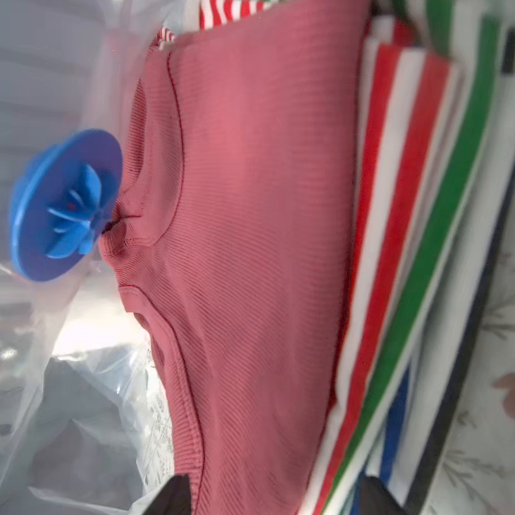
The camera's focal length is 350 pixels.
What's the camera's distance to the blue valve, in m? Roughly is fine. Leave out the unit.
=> 0.11
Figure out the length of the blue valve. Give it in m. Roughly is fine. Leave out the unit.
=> 0.05
